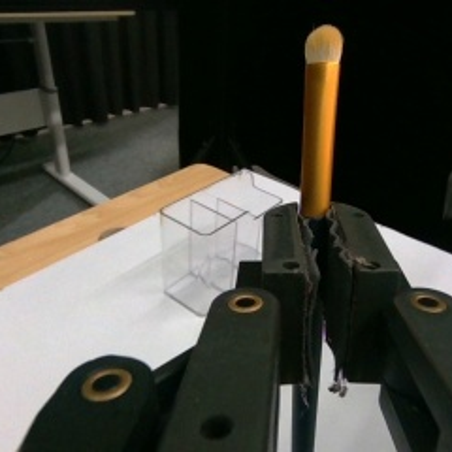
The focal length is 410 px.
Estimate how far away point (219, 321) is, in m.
0.067
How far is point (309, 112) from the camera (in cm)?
8.4
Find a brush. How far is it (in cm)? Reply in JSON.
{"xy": [322, 42], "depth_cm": 8.4}
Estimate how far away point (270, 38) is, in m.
1.311
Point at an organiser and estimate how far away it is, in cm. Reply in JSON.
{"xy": [226, 217], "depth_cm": 39.2}
